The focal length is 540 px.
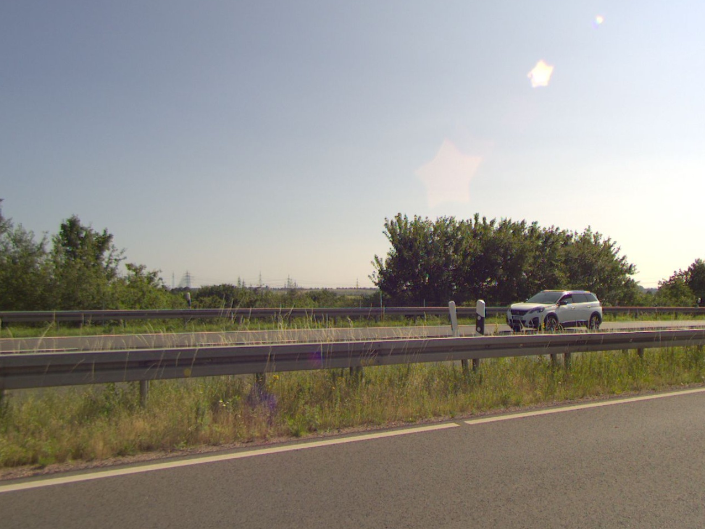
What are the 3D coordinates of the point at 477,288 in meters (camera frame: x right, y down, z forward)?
(7.95, 1.49, 34.06)

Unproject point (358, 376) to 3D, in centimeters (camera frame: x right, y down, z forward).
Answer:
(9, 137, 689)

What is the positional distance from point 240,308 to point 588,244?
1005 inches

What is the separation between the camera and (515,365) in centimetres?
821

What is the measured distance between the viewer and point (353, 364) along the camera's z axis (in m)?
6.72

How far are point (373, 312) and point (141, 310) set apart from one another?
1293cm

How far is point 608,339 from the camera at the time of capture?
9.15 metres

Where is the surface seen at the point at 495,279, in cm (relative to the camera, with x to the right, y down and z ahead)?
(848, 90, 3190)

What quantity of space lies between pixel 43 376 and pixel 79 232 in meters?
19.4

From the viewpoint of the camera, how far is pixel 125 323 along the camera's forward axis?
62.8 feet

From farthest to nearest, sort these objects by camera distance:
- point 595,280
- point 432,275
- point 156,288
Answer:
point 595,280 → point 432,275 → point 156,288

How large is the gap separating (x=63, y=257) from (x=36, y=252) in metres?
1.01

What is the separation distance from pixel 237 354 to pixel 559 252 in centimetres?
2990

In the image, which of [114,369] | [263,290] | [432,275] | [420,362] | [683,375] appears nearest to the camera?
[114,369]

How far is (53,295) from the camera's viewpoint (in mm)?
20786

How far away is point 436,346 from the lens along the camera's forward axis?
24.4ft

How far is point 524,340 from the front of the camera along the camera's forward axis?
8.16 m

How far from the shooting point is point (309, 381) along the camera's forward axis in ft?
21.7

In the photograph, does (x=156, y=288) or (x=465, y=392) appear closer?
(x=465, y=392)

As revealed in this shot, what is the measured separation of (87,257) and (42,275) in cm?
195

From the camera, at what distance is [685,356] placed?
10.1 meters

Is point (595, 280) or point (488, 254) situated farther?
point (595, 280)

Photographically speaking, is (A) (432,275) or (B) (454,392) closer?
(B) (454,392)
